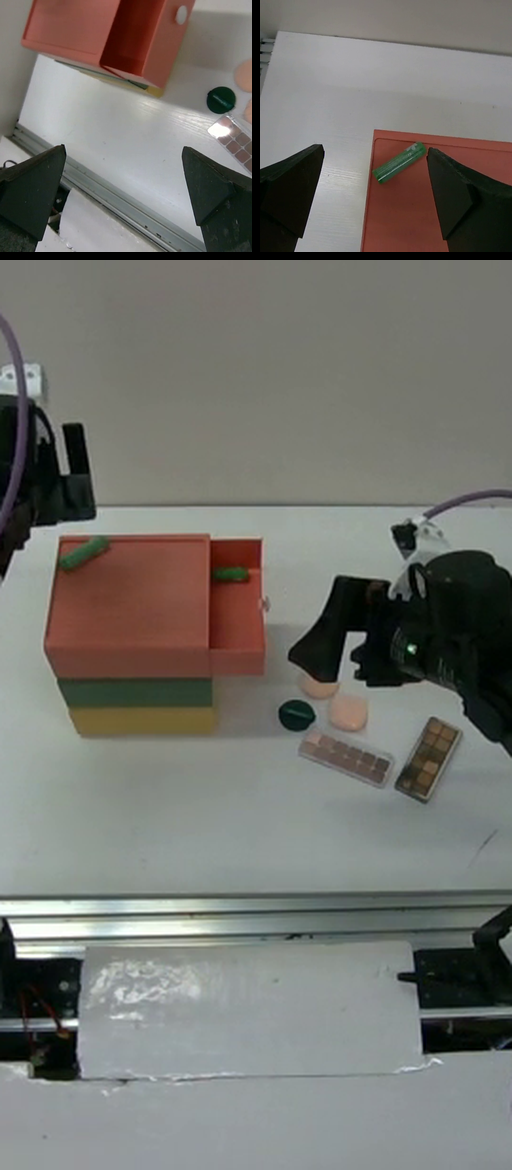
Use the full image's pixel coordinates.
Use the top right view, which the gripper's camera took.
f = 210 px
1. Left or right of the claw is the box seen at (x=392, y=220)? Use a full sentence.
For alignment with the box seen at (x=392, y=220), the direction of travel is right.
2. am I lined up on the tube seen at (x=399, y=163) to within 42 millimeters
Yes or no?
No.
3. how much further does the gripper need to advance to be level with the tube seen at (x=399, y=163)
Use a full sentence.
The remaining forward travel before the fingers are even with the tube seen at (x=399, y=163) is 3.9 centimeters.
